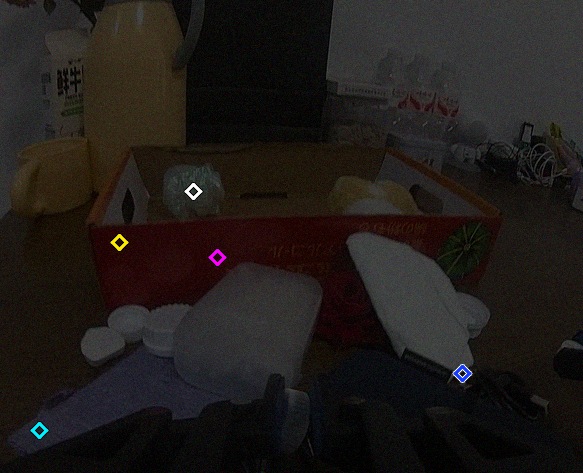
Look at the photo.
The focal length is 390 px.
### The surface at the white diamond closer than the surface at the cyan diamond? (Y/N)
N

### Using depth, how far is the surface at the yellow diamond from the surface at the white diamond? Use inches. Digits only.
6.1

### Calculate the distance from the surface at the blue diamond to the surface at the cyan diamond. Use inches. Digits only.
9.7

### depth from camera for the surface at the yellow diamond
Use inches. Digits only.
9.1

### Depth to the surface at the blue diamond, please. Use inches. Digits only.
9.0

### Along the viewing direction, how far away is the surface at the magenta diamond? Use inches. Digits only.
10.0

